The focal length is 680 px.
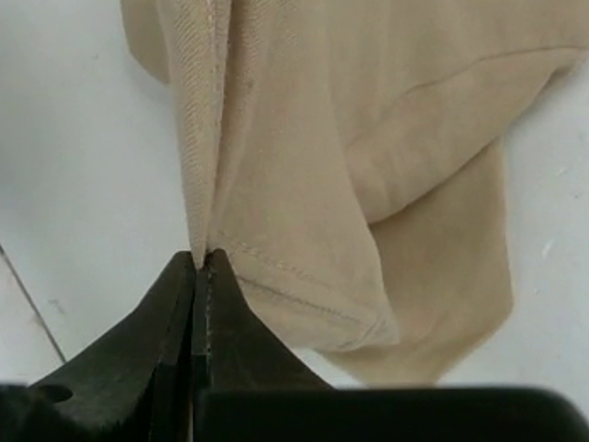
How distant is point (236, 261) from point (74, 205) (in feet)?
0.837

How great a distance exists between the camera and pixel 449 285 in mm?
298

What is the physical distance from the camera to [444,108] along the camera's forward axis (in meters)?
0.290

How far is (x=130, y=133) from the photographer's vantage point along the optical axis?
0.383 meters

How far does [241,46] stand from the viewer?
0.136 metres

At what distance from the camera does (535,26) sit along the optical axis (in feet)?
0.975

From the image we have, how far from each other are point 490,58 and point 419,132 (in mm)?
45

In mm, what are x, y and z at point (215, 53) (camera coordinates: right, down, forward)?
(-15, -32, 127)

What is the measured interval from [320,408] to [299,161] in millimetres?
132

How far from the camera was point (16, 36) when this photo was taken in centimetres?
43.8

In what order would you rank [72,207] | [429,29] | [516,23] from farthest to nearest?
[72,207], [516,23], [429,29]

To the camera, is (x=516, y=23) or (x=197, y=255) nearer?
(x=197, y=255)

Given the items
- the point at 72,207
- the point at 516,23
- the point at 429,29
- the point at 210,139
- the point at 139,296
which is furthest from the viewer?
the point at 72,207

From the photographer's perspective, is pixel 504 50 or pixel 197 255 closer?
pixel 197 255

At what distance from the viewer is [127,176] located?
376 mm

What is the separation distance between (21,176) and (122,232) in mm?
88

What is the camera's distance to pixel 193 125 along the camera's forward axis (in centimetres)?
12.9

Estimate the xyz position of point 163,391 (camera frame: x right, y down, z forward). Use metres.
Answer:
(-0.015, 0.019, 0.076)

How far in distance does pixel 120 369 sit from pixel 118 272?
0.286 metres

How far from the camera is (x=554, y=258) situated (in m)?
0.296

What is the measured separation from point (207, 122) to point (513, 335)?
20.6 cm

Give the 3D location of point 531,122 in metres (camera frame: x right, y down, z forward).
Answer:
(0.107, -0.045, 0.314)

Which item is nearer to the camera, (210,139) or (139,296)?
(210,139)
